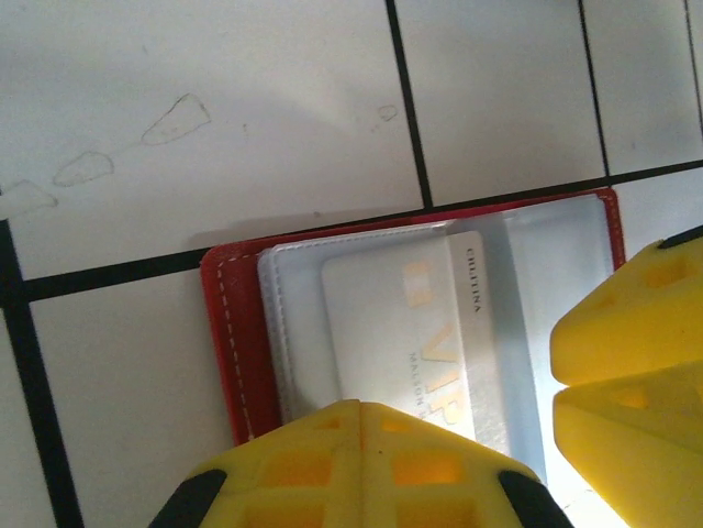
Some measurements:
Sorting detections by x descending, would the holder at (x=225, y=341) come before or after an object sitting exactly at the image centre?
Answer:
after
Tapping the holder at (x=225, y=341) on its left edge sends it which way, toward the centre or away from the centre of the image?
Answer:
toward the centre
